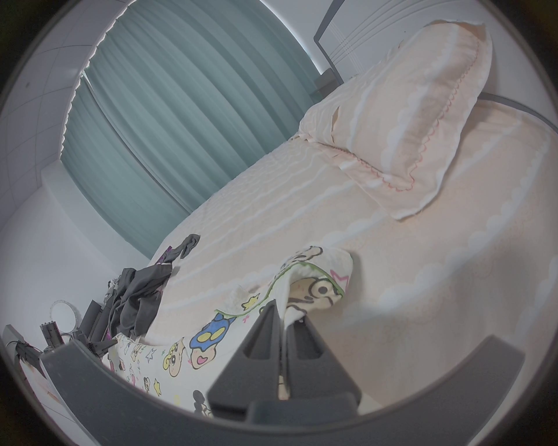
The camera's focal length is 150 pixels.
[request] At what distance from the camera does the point at (305, 237) appear? Give it in metres.
[reply] 0.177 metres
[request] Which lies at a shorter distance from the camera: the point at (157, 278) or the point at (395, 111)?
[reply] the point at (395, 111)
[request] Determine the distance from the point at (313, 126) to the point at (278, 212). Give it in metres.
[reply] 0.325 metres
